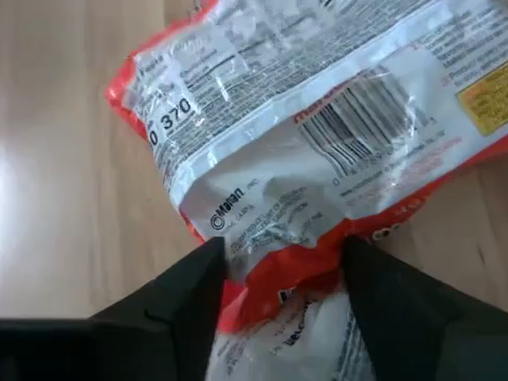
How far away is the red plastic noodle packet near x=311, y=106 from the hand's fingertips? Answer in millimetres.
about 47 mm
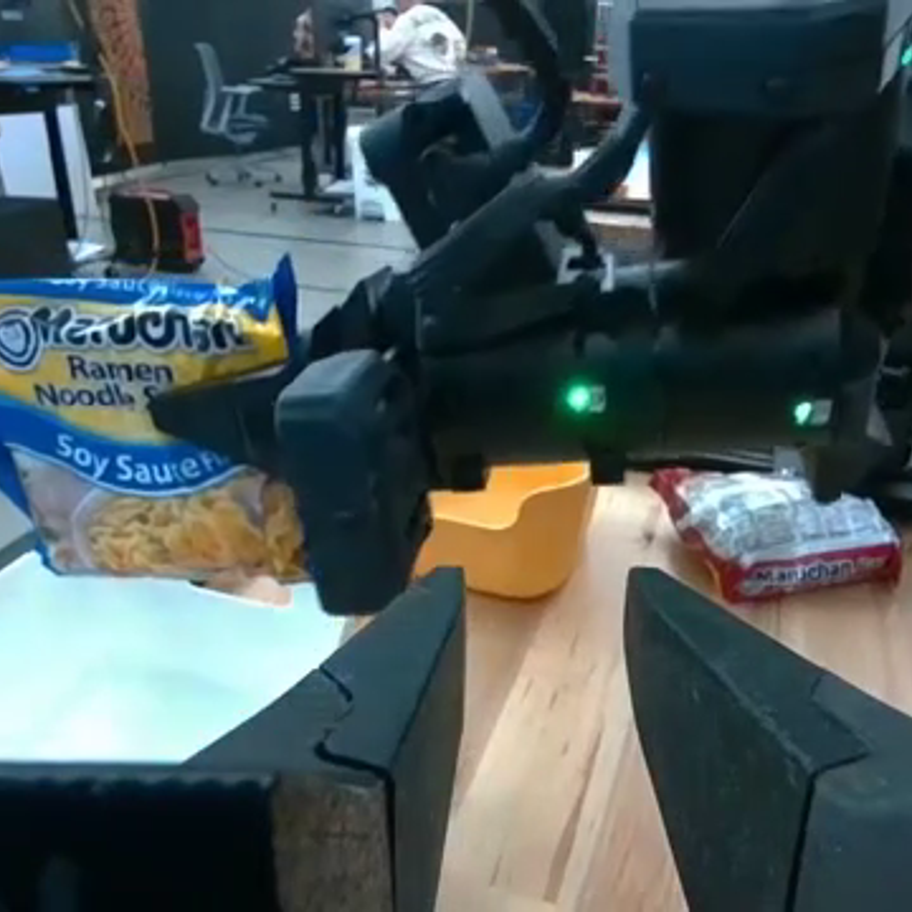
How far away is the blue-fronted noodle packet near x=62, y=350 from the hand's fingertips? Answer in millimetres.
about 202 mm
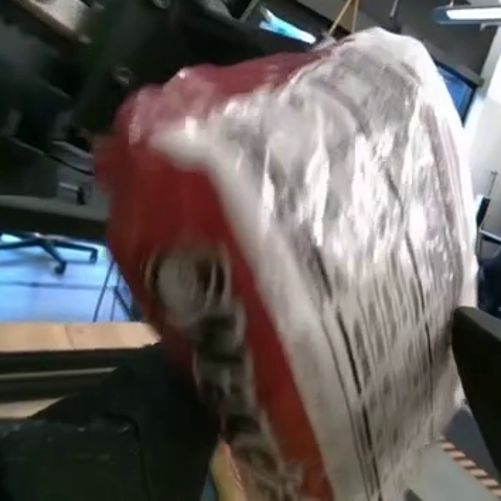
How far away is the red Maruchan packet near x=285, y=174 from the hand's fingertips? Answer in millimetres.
about 52 mm
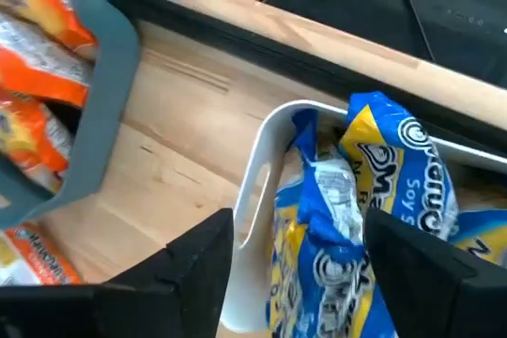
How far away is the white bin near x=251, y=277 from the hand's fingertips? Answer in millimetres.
about 106 mm
